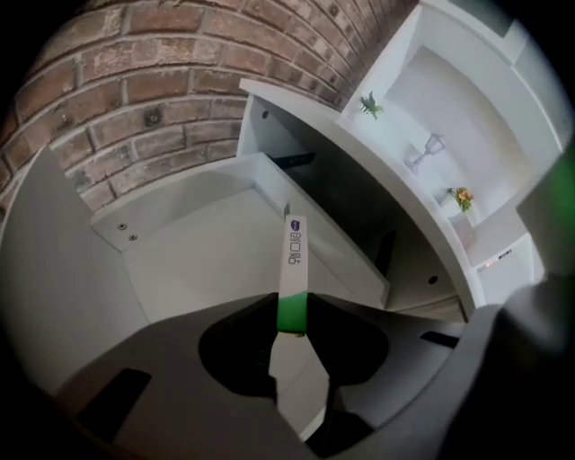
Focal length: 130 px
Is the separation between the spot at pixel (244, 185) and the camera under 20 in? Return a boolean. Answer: true
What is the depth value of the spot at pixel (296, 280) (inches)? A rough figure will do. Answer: 4 in
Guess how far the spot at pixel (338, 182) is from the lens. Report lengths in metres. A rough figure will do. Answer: 0.41 m
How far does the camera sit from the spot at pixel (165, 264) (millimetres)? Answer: 154 mm
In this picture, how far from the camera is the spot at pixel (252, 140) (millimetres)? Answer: 223 mm
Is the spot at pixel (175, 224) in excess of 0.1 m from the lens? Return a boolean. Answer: true
